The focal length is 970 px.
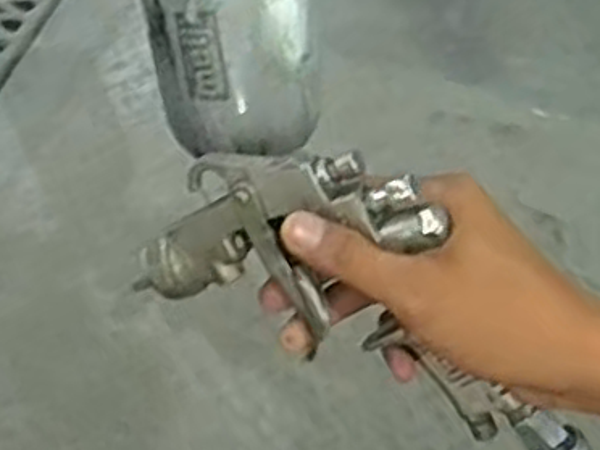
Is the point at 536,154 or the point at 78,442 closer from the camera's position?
the point at 78,442

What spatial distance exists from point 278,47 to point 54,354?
1.472 feet

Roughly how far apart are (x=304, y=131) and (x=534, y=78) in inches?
23.90

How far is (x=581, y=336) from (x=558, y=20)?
704 millimetres

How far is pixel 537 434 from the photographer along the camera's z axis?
421 millimetres

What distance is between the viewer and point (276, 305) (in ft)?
1.43

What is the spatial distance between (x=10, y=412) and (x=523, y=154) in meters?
0.50

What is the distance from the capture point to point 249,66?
41.1 centimetres

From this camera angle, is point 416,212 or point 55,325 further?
point 55,325

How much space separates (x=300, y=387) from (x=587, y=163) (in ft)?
1.09

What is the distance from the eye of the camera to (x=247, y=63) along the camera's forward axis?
40.9 cm

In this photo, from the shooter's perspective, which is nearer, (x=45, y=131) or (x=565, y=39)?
(x=45, y=131)

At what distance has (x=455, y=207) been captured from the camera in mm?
395

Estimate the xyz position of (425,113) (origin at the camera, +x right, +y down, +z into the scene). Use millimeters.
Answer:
(118, -107, 938)

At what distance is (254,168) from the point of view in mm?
402

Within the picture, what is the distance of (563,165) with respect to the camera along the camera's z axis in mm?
895

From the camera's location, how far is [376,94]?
939 millimetres

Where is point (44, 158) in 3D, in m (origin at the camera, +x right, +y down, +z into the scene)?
(-0.237, -0.061, 0.881)

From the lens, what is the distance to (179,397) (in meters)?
0.77

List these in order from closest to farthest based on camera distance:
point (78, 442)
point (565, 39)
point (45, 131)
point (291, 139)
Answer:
point (291, 139) < point (78, 442) < point (45, 131) < point (565, 39)

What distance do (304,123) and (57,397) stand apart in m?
0.42

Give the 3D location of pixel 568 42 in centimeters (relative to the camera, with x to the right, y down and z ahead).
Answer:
(26.6, -18.3, 99.5)

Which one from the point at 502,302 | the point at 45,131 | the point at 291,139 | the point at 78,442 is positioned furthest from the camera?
the point at 45,131
